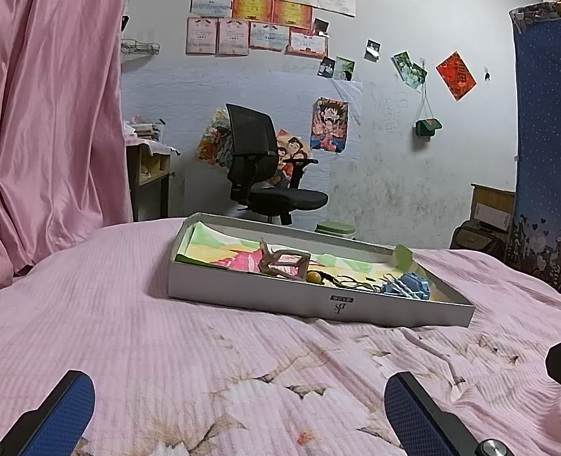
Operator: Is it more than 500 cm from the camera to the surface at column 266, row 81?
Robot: no
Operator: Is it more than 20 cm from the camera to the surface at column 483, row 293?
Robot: yes
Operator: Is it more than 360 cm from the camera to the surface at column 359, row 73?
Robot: no
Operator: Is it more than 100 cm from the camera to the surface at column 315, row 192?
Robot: yes
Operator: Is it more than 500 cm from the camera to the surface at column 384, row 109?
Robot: no
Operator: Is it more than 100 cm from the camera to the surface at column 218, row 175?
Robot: yes
